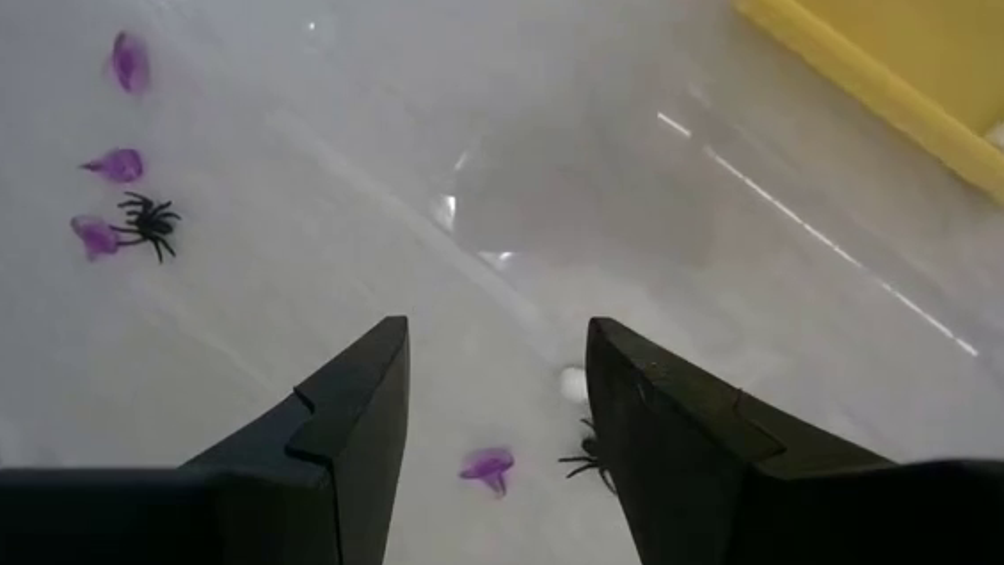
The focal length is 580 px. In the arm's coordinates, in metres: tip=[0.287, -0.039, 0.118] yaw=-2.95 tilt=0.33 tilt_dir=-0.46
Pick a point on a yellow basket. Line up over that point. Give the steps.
Yellow basket: at (900, 7)
Spot straight below the gripper: (569, 253)
Error right in the picture ≈ 0.105 m
Error up in the picture ≈ 0.086 m
Picture right, in the arm's axes = (cos(yaw), sin(yaw)) = (cos(-2.95), sin(-2.95)) = (-0.982, -0.190)
Picture up, in the arm's axes = (-sin(yaw), cos(yaw)) = (0.190, -0.982)
Move = error right × picture right + error up × picture up = 0.105 × (-0.982, -0.190) + 0.086 × (0.190, -0.982) = (-0.087, -0.104) m
New position = tip + move = (0.287, -0.039) + (-0.087, -0.104) = (0.200, -0.143) m
Distance to move = √((-0.087)² + (-0.104)²) = 0.136 m
Lined up to begin with (within 0.02 m)? 0.136 ≥ 0.02, so no
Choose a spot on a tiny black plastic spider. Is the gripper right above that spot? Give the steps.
Tiny black plastic spider: at (150, 219)
Spot straight below the gripper: (569, 253)
Error right in the picture ≈ -0.184 m
Error up in the picture ≈ 0.009 m
Picture right, in the arm's axes = (cos(yaw), sin(yaw)) = (cos(-2.95), sin(-2.95)) = (-0.982, -0.190)
Picture up, in the arm's axes = (-sin(yaw), cos(yaw)) = (0.190, -0.982)
Move = error right × picture right + error up × picture up = -0.184 × (-0.982, -0.190) + 0.009 × (0.190, -0.982) = (0.182, 0.026) m
New position = tip + move = (0.287, -0.039) + (0.182, 0.026) = (0.469, -0.013) m
Distance to move = √(0.182² + 0.026²) = 0.184 m
Lined up (within 0.02 m)? 0.184 ≥ 0.02, so no
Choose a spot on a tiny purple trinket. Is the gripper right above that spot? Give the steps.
Tiny purple trinket: at (118, 166)
Spot straight below the gripper: (569, 253)
Error right in the picture ≈ -0.197 m
Error up in the picture ≈ 0.033 m
Picture right, in the arm's axes = (cos(yaw), sin(yaw)) = (cos(-2.95), sin(-2.95)) = (-0.982, -0.190)
Picture up, in the arm's axes = (-sin(yaw), cos(yaw)) = (0.190, -0.982)
Move = error right × picture right + error up × picture up = -0.197 × (-0.982, -0.190) + 0.033 × (0.190, -0.982) = (0.200, 0.005) m
New position = tip + move = (0.287, -0.039) + (0.200, 0.005) = (0.487, -0.034) m
Distance to move = √(0.200² + 0.005²) = 0.200 m
Lined up (within 0.02 m)? 0.200 ≥ 0.02, so no
